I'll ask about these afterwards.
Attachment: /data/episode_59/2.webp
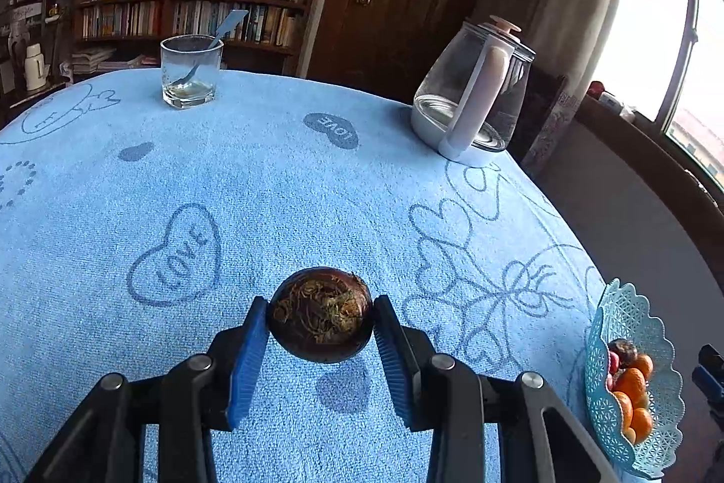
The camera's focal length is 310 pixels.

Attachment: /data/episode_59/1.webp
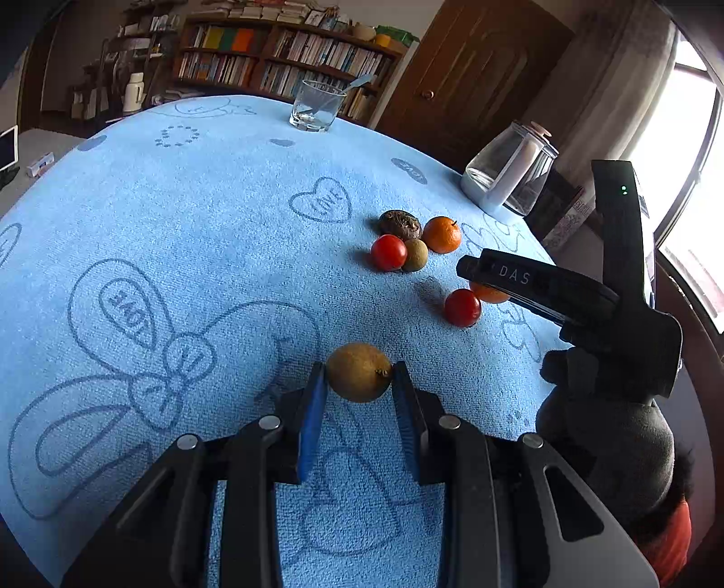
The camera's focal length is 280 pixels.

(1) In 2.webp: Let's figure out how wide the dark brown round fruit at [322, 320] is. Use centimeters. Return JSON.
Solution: {"value_cm": 4.0}
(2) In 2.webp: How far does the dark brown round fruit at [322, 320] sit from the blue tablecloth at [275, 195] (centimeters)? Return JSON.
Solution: {"value_cm": 14.7}
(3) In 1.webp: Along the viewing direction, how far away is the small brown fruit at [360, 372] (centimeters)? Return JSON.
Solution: {"value_cm": 10.8}
